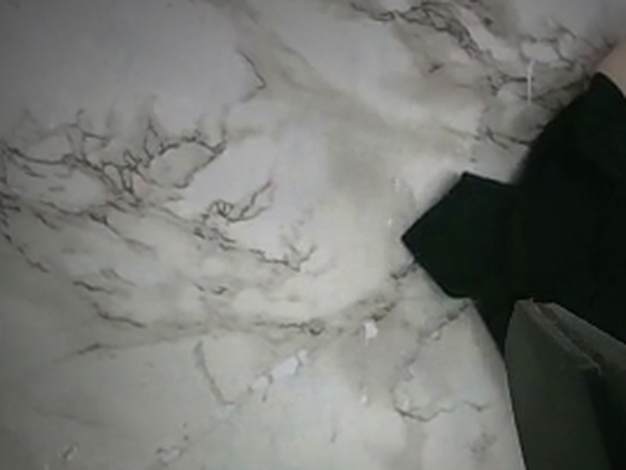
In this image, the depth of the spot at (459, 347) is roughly 39.7 cm.
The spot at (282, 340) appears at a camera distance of 34.4 cm.
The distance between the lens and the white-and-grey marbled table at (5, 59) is 27.5 cm.
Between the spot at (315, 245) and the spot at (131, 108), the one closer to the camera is the spot at (131, 108).
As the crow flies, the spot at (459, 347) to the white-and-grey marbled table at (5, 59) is 22.3 cm.
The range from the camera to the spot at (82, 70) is 29.0 cm.
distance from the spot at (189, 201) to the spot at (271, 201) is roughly 3.3 cm
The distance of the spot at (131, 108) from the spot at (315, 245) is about 9.0 cm.
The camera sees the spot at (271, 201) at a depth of 33.5 cm.
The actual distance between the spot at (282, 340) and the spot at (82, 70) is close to 12.4 cm.
